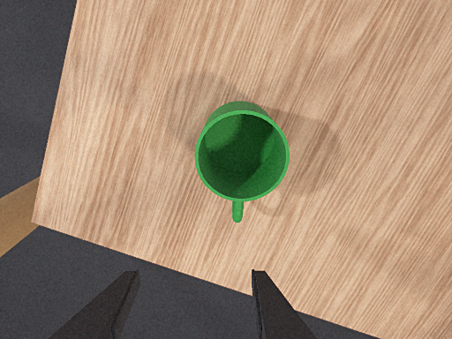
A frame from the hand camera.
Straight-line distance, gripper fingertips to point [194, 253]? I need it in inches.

approx. 9 in

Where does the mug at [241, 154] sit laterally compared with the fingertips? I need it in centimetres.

3 cm to the right

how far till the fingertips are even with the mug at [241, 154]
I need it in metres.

approx. 0.19 m

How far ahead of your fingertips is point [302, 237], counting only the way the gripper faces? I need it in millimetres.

approx. 190 mm

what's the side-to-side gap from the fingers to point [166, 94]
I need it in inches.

2 in to the left

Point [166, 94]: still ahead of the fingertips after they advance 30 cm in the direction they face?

no

